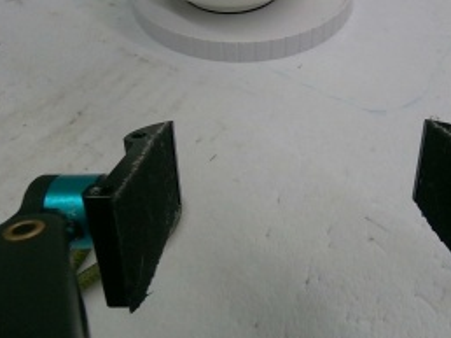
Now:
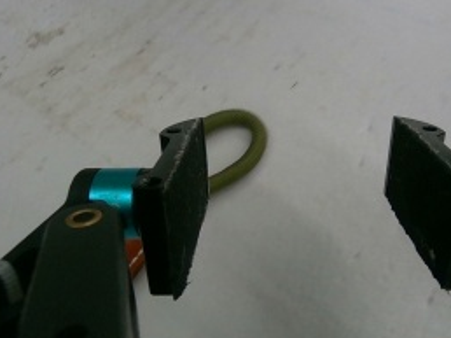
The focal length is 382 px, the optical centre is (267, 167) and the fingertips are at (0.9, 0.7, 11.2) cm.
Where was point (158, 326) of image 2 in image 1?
out of view
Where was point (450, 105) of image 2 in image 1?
[352, 178]
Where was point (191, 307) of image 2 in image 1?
out of view
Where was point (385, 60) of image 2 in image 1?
[297, 134]
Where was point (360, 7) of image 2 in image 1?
[280, 83]
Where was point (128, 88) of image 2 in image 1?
[55, 158]
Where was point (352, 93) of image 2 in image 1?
[265, 166]
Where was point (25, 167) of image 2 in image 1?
out of view
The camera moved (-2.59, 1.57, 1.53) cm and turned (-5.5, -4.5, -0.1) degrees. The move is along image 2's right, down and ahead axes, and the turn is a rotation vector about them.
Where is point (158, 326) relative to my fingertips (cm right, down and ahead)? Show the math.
Same point in image 1: out of view, so can't triangulate
Estimated depth: about 13.3 cm
Right of the camera = (x - centre x) * depth / focal length = (158 - 267) * 13.3 / 382 = -3.8 cm
Down from the camera = (y - centre y) * depth / focal length = (326 - 167) * 13.3 / 382 = 5.5 cm
Offset = (right, down, depth) - fingertips = (-3.8, 5.5, 13.3) - (0.9, 0.7, 11.2) = (-4.7, 4.8, 2.1) cm
Would the fingertips close on that exact spot? no
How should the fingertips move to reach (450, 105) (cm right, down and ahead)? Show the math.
Same point in image 1: (352, 178)
Lens distortion: small
With the camera's turn undone = (352, 178) rotated by (5.5, 4.5, 0.1) degrees = (384, 141)
Shift in x = 384 - 450 = -66 px
Pixels from centre = 384 - 267 = 117 px
Depth = (focal length * move right - pixels from centre * move ahead) / shift = (382 * (-2.59) - 117 * 1.53) / (-66) = (-989.38 - 179.01) / (-66) = -1168.39 / (-66) = 17.7 cm
Right of the camera = (x - centre x) * depth / focal length = (450 - 267) * 17.7 / 382 = 8.5 cm
Down from the camera = (y - centre y) * depth / focal length = (105 - 167) * 17.7 / 382 = -2.9 cm
Offset = (right, down, depth) - fingertips = (8.5, -2.9, 17.7) - (0.9, 0.7, 11.2) = (7.6, -3.6, 6.5) cm
Would the fingertips close on that exact spot? no
